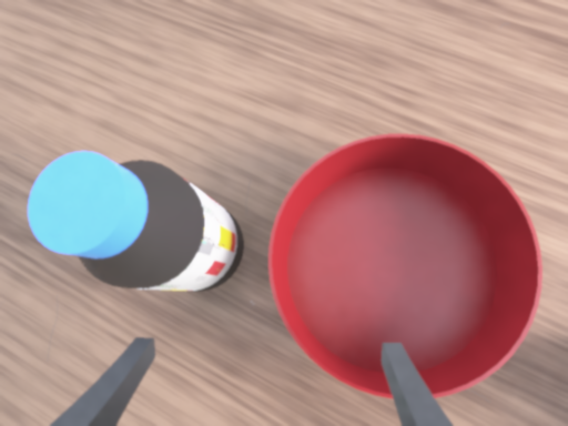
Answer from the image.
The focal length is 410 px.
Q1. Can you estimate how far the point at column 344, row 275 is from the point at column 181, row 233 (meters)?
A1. about 0.092 meters

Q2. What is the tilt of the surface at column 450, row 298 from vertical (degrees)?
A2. about 90°

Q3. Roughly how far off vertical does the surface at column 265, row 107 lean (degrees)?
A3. about 90°

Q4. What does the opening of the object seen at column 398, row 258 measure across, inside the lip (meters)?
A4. about 0.102 meters

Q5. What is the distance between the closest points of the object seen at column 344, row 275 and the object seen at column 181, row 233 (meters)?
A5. about 0.022 meters

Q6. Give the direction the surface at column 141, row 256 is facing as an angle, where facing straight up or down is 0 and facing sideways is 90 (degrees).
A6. about 63°

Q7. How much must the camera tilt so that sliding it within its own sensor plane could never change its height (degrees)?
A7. about 14°

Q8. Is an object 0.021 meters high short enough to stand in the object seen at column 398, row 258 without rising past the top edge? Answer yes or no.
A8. yes

